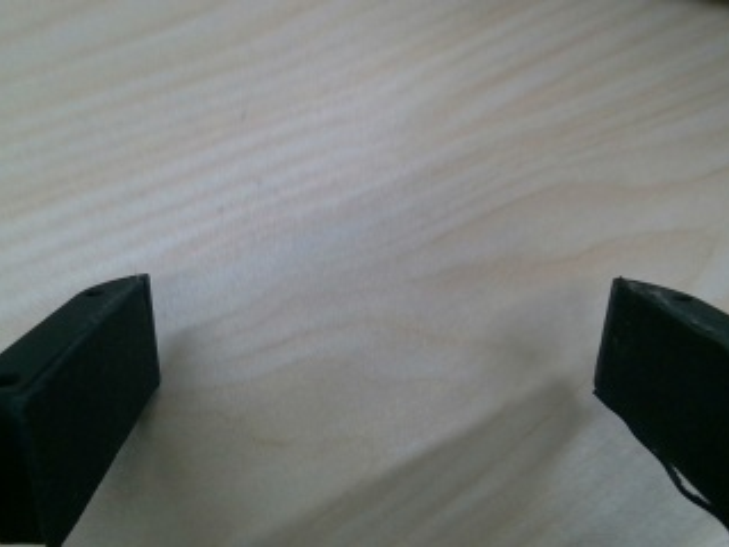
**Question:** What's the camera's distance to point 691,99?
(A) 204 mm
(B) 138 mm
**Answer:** B

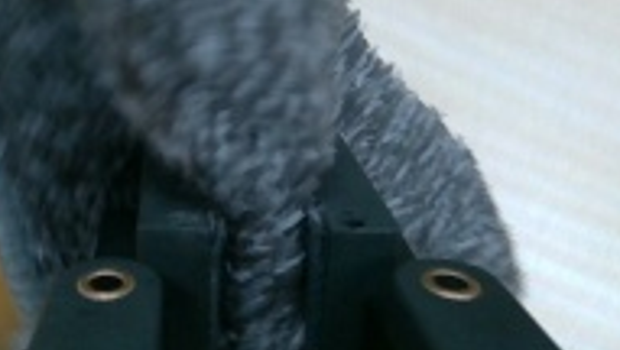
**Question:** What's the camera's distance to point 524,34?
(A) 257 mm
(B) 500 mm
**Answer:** A

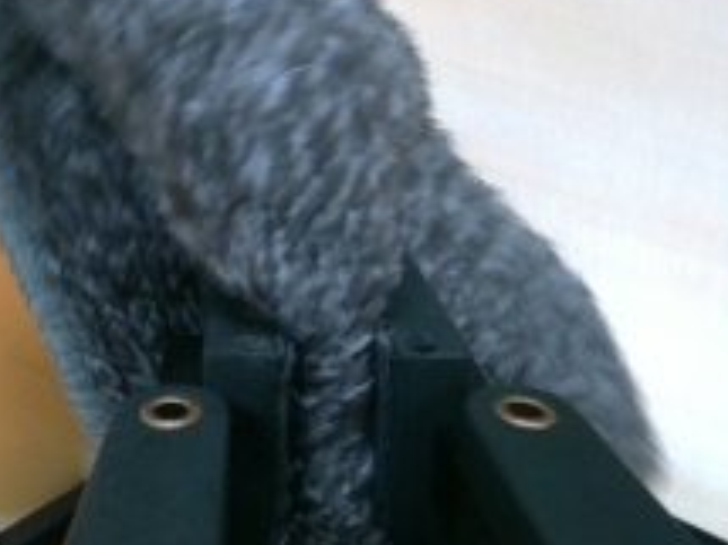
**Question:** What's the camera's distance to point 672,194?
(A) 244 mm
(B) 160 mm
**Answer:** A

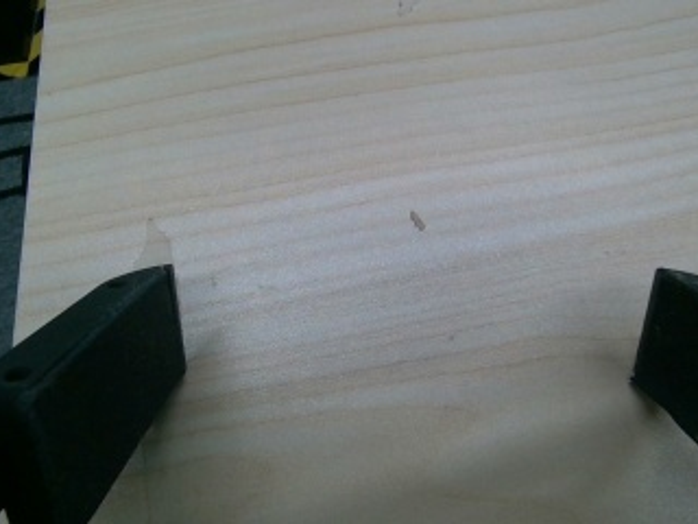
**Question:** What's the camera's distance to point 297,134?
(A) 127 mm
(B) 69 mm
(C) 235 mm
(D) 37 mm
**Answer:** A

